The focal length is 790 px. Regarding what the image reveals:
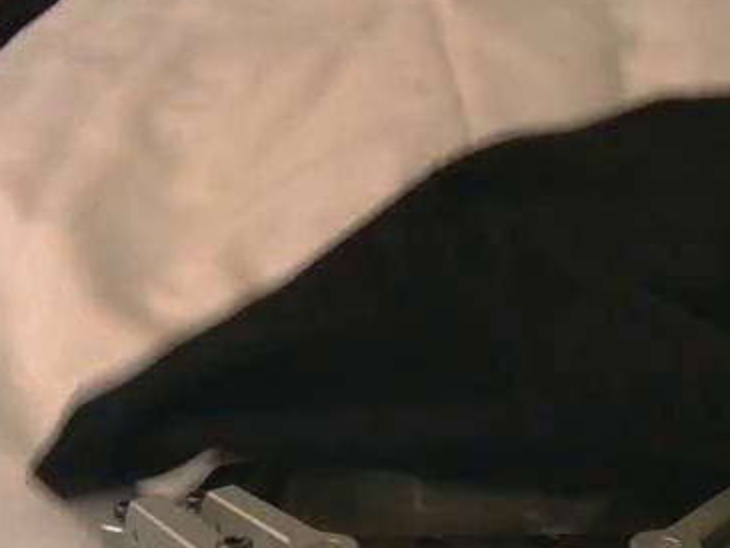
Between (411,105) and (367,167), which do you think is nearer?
(367,167)

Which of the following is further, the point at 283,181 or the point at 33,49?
the point at 33,49

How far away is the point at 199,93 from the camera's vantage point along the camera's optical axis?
1.525ft

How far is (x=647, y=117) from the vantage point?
33.0 cm

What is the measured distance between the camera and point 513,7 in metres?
0.467

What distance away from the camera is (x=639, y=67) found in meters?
0.385

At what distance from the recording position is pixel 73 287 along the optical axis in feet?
1.026

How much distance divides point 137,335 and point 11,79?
1.229 feet

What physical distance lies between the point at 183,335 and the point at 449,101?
178 mm

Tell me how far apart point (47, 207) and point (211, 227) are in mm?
91

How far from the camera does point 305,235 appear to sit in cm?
30.8

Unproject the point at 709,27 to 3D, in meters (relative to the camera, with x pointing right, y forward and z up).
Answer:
(0.182, 0.406, 0.131)

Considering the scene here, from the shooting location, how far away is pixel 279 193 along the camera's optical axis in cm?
34.4

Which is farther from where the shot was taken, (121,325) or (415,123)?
(415,123)

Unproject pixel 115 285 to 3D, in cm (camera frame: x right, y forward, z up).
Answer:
(-9.4, 30.8, -0.4)

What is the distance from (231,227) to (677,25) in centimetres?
26.6

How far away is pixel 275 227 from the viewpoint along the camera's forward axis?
31.9 cm
